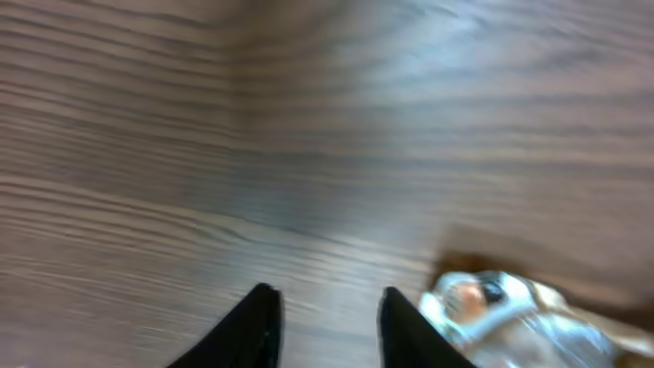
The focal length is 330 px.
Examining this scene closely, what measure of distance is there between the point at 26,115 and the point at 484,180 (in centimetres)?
24.2

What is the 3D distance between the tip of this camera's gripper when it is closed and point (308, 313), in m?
0.129

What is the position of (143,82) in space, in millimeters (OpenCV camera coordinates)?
(-90, -50, 161)

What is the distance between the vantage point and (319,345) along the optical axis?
0.739ft

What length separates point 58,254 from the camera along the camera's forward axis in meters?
0.204

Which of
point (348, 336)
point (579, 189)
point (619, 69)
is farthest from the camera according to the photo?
point (348, 336)

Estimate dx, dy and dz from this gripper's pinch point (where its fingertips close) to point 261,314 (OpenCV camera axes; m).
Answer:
(-0.015, -0.003, -0.017)

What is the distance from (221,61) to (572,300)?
0.244 m

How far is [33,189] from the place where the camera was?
18.7 cm

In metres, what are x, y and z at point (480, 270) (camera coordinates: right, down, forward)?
(0.091, 0.051, 0.196)

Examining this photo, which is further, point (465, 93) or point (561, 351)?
point (561, 351)

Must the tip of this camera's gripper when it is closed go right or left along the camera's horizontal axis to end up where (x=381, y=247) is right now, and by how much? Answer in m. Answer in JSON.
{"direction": "right", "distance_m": 0.032}

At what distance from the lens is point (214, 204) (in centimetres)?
18.6

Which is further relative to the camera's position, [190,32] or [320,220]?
[320,220]

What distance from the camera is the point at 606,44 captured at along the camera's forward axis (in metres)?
0.147

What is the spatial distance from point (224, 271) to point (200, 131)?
0.088 metres

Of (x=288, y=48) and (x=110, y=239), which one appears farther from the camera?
(x=110, y=239)

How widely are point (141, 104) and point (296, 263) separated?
12.0 centimetres

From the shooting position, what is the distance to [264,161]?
175mm

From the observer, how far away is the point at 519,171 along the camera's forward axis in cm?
17.1

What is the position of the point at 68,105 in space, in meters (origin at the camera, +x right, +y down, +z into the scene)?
(-0.132, -0.040, 0.168)

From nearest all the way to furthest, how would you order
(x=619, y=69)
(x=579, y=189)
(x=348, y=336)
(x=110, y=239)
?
(x=619, y=69) → (x=579, y=189) → (x=110, y=239) → (x=348, y=336)

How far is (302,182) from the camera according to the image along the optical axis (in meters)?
0.179

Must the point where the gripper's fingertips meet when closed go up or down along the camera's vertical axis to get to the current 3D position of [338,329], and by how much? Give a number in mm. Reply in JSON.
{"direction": "down", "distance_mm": 62}

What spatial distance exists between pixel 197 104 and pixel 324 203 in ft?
0.271

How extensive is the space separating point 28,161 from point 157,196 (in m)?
0.072

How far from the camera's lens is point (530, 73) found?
15.3cm
